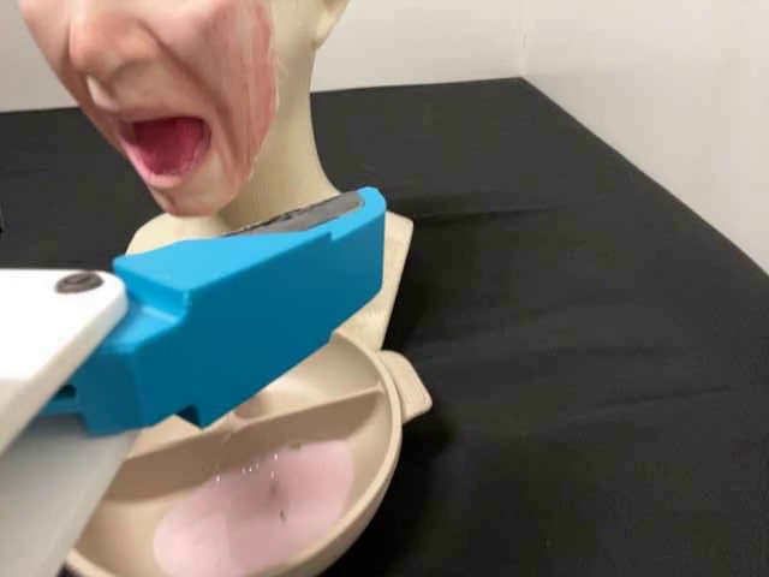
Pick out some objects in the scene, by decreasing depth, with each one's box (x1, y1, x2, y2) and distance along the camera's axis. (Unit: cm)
beige divided bowl: [67, 335, 431, 577]; 29.0 cm
pink liquid: [154, 441, 353, 577]; 27.0 cm
mannequin head: [19, 0, 348, 216]; 24.0 cm

